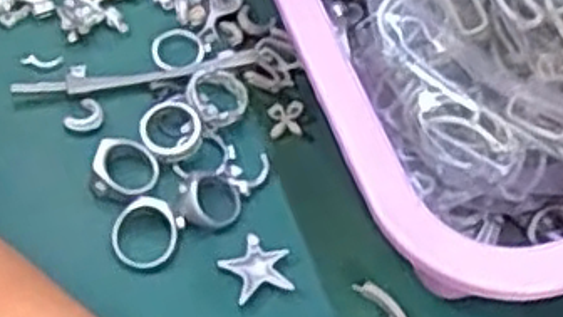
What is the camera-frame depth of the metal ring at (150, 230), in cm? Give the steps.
Edge pixels: (145, 195), (145, 274)
Real span across the view ≈ 2.8 cm
Apparent span = 274 − 195 = 79 px
Focal length ≈ 990 px
Depth = focal length × real span ÷ apparent span = 990 × 2.8 ÷ 79 = 35.1 cm
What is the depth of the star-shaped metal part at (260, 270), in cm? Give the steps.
Edge pixels: (219, 271), (288, 251)
Real span across the view ≈ 2.5 cm
Apparent span = √((288 − 219)² + (271 − 251)²) = 72 px
Depth = focal length × real span ÷ apparent span = 990 × 2.5 ÷ 72 = 34.4 cm
